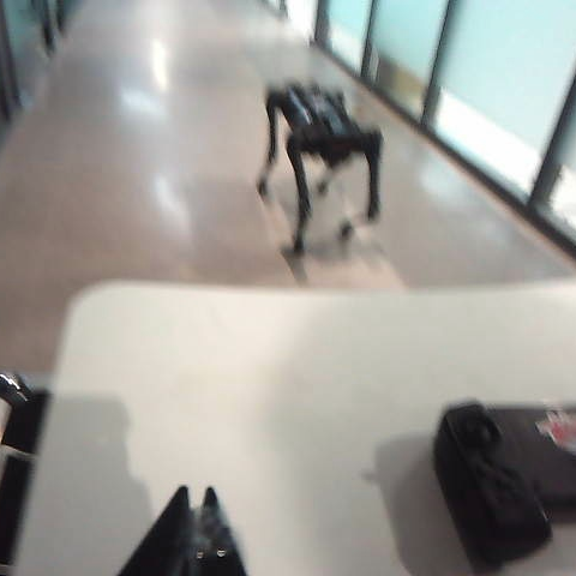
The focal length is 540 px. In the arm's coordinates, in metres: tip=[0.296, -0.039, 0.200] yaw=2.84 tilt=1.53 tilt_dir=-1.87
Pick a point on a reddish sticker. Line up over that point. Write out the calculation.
Reddish sticker: at (574, 432)
Spot straight below the gripper: below the picture
Error right in the picture ≈ 0.244 m
Error up in the picture ≈ 0.225 m
Picture right, in the arm's axes = (cos(yaw), sin(yaw)) = (cos(2.84), sin(2.84)) = (-0.955, 0.297)
Picture up, in the arm's axes = (-sin(yaw), cos(yaw)) = (-0.297, -0.955)
Move = error right × picture right + error up × picture up = 0.244 × (-0.955, 0.297) + 0.225 × (-0.297, -0.955) = (-0.300, -0.142) m
Target = tip + move = (0.296, -0.039) + (-0.300, -0.142) = (-0.004, -0.181) m
Length of the move = √((-0.300)² + (-0.142)²) = 0.332 m
Lined up before the move (within 0.02 m)? 0.332 ≥ 0.02, so no
